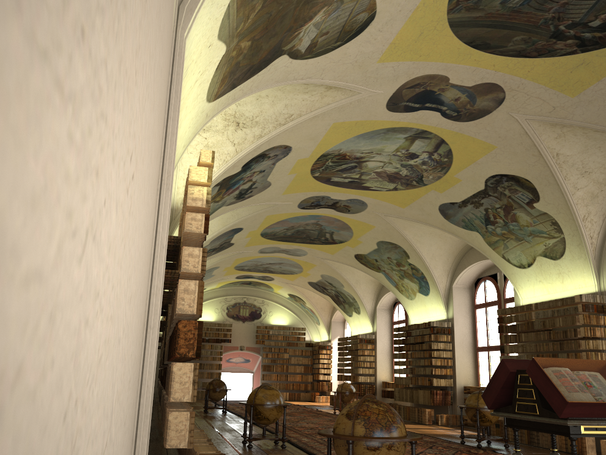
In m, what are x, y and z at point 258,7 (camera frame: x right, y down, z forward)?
(-0.49, -2.43, 6.03)

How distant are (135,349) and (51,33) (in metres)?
2.38

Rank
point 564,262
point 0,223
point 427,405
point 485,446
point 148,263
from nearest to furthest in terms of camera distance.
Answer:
point 0,223, point 148,263, point 485,446, point 564,262, point 427,405

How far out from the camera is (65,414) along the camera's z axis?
0.67m

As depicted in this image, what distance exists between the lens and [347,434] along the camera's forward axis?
6305 millimetres

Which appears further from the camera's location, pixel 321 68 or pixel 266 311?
pixel 266 311

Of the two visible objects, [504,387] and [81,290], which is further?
[504,387]

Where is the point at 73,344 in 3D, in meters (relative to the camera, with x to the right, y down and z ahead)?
(-0.29, 0.15, 0.68)

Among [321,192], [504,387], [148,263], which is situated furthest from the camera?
[321,192]

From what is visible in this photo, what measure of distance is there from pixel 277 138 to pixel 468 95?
13.7 feet

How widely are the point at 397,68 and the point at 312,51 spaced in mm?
2475

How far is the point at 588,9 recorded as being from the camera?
8.79 meters

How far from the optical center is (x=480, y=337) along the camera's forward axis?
20843 mm

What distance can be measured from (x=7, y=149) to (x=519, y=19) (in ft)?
33.4

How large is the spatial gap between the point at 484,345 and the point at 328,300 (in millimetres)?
13205

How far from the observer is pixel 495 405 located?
26.4ft

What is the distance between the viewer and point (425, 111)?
40.4 feet

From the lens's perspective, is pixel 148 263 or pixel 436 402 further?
pixel 436 402

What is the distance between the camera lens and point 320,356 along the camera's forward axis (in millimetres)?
35340

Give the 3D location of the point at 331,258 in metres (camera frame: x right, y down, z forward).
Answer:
(1.36, 1.51, 26.22)

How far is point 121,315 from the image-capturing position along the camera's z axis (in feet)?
4.86

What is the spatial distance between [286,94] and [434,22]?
3.08m

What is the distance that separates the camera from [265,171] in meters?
14.1
